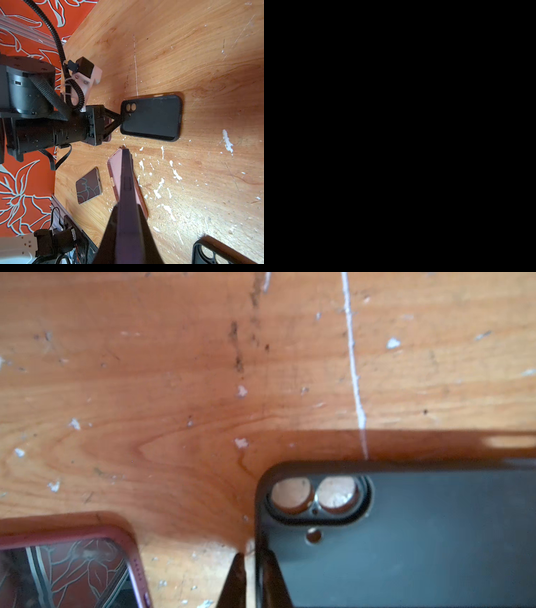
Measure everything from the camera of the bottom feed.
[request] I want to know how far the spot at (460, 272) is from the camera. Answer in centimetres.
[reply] About 8.0 cm from the camera.
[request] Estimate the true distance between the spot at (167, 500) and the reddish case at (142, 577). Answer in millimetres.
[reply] 36 mm
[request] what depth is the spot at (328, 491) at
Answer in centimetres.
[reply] It's about 9.6 cm away.
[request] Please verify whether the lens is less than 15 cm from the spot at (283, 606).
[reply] Yes.
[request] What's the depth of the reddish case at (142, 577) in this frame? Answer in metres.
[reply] 0.103 m.
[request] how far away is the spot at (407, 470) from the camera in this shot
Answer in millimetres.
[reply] The camera is 93 mm from the spot at (407, 470).
